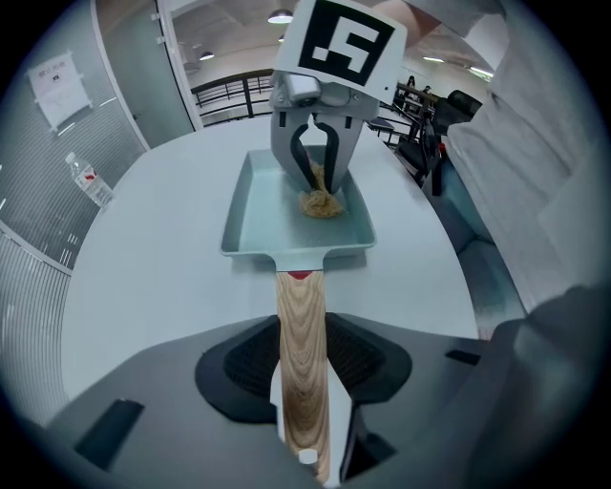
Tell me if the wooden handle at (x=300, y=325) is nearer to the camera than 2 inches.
no
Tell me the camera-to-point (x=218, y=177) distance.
9.2 inches
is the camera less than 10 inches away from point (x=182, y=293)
yes
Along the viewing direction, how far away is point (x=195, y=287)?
5.7 inches
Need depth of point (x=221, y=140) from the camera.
12.0 inches
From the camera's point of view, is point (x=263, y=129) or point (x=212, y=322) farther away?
point (x=263, y=129)
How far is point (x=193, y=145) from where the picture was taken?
12.2 inches
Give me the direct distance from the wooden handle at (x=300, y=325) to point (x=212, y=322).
4.0 inches
